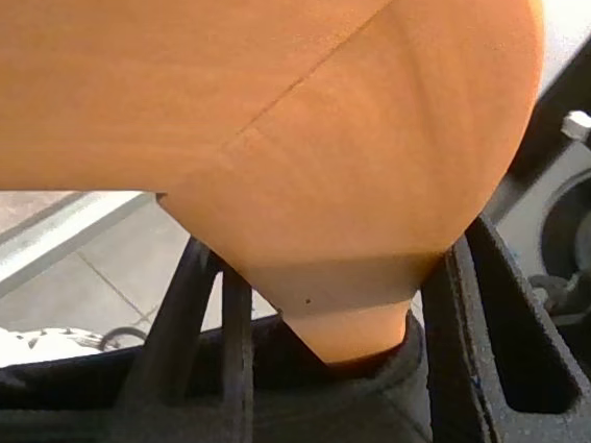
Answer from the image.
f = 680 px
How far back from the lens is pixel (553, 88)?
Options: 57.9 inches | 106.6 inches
57.9 inches
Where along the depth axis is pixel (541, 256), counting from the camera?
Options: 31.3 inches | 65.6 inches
65.6 inches
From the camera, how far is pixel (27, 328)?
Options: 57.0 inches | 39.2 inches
57.0 inches
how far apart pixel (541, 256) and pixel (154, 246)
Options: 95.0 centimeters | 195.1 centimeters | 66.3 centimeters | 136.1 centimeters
95.0 centimeters
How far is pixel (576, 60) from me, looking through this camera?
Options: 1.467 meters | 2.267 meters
1.467 meters
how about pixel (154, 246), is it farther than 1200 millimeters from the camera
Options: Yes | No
Yes
